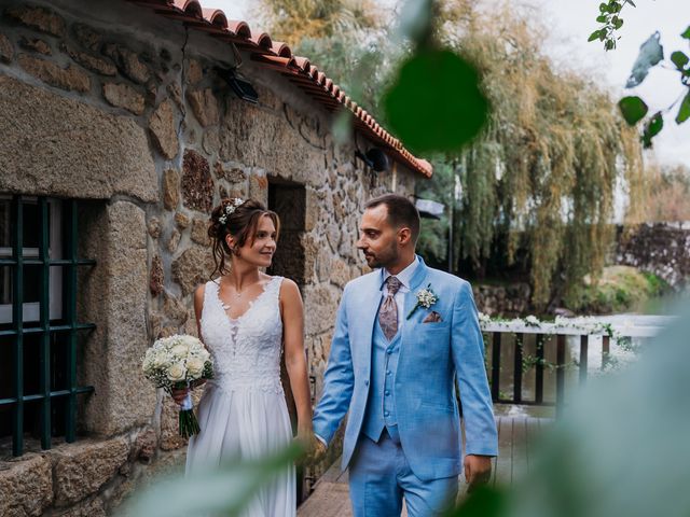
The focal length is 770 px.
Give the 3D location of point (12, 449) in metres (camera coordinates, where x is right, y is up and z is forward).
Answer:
(-1.05, -0.60, 2.45)

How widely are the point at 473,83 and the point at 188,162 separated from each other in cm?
301

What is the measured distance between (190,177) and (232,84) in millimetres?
438

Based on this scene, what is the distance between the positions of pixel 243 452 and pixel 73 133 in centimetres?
243

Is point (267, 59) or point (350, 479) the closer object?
point (350, 479)

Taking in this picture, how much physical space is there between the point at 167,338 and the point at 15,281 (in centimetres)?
54

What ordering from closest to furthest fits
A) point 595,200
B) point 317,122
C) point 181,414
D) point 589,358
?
point 181,414 < point 317,122 < point 589,358 < point 595,200

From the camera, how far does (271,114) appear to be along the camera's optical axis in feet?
12.4

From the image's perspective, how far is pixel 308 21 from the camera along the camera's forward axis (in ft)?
2.05

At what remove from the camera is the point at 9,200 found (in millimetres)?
2416

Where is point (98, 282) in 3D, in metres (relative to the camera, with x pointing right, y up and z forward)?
(-0.86, -0.08, 2.70)

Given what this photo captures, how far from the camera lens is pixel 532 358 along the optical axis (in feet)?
19.2

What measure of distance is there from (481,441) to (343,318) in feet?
2.06

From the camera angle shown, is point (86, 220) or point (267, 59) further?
point (267, 59)

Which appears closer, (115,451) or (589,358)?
(115,451)

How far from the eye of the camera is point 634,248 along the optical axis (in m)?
18.2

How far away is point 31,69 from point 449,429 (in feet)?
5.35

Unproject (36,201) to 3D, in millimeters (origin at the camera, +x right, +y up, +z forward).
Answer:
(-1011, 185, 2533)

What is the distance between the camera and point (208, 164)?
10.9 feet

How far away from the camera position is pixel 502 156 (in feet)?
32.3

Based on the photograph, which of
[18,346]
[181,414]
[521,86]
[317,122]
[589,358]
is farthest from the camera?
[589,358]

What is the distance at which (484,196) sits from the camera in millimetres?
10539

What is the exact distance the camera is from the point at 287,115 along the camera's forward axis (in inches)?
156
